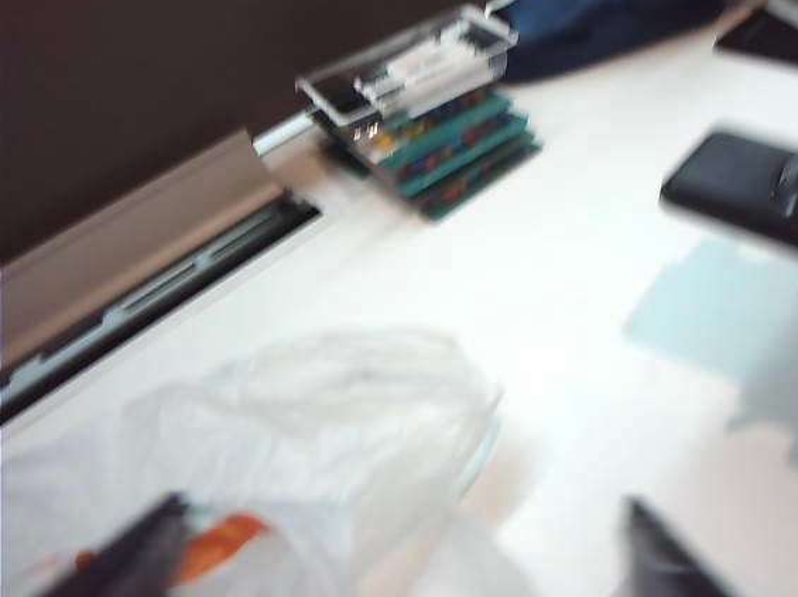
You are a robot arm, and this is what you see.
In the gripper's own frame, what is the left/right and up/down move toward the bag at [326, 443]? The alignment correction needed for the bag at [326, 443] in the gripper's own frame is 7.0 cm to the left and 18.6 cm down.
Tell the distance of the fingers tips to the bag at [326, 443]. Straight-line range from the fingertips to the bag at [326, 443]: 28.2 cm.
